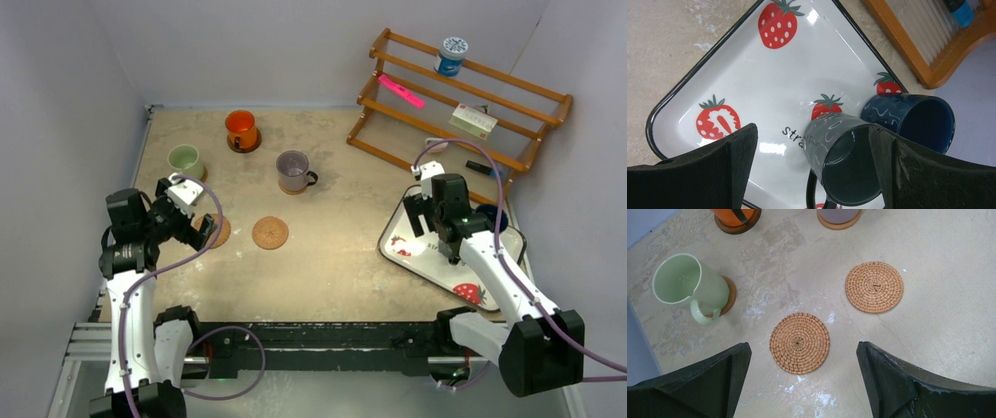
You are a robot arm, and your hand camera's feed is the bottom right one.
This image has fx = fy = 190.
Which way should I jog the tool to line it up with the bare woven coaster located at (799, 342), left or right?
left
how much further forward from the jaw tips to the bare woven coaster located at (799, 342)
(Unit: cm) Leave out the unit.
10.4
